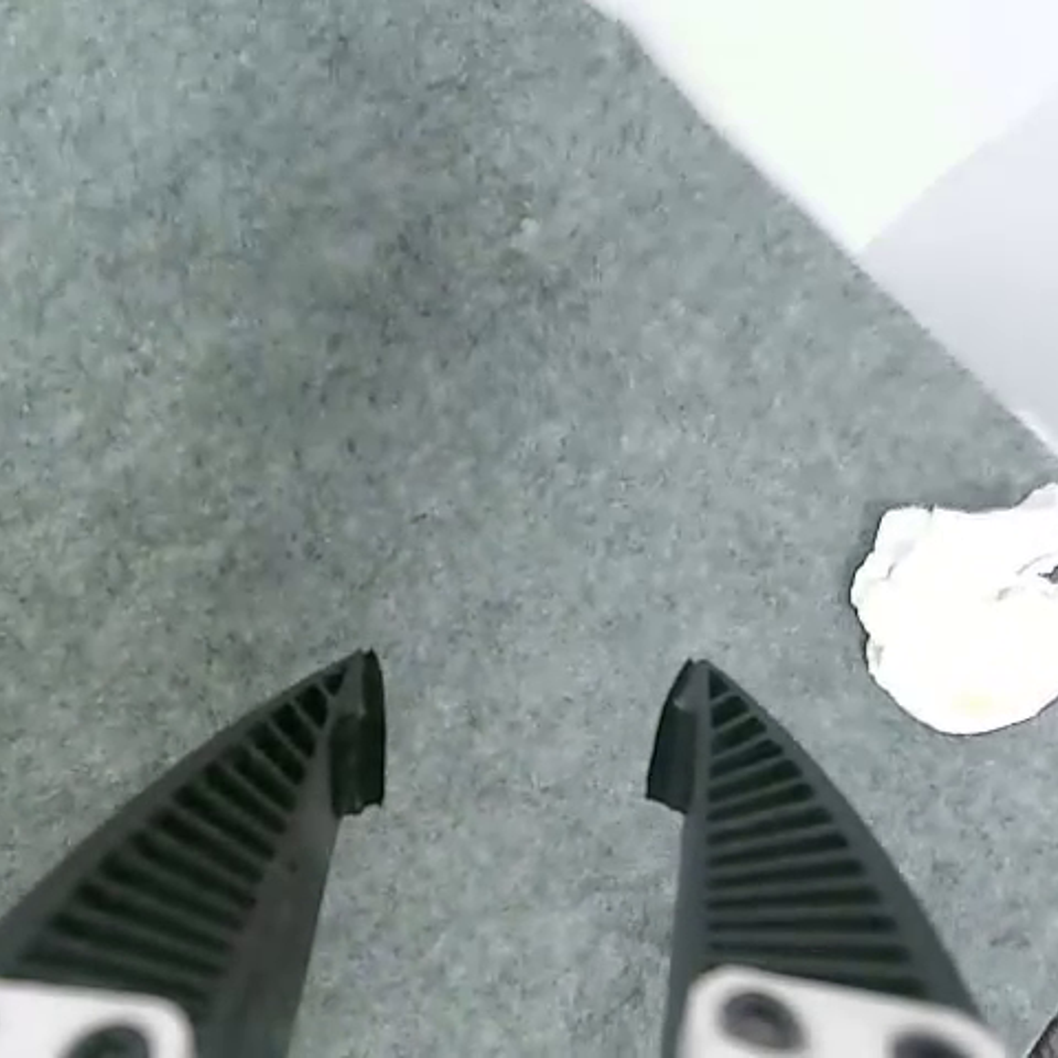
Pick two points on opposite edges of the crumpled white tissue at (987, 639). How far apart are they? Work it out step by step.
Actual size ≈ 6.4 cm
Edge pixels: (968, 512), (1001, 725)
Apparent size = √((1001 - 968)² + (725 - 512)²) = 216 px
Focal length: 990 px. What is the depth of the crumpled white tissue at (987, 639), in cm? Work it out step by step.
Distance from the camera = focal length × actual size / apparent size = 990 × 6.4 / 216 = 29.3 cm
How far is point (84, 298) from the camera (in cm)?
28.3
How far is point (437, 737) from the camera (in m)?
0.28
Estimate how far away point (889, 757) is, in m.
0.29
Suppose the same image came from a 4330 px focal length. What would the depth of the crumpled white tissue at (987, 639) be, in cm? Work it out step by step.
Distance from the camera = focal length × actual size / apparent size = 4330 × 6.4 / 216 = 128.3 cm
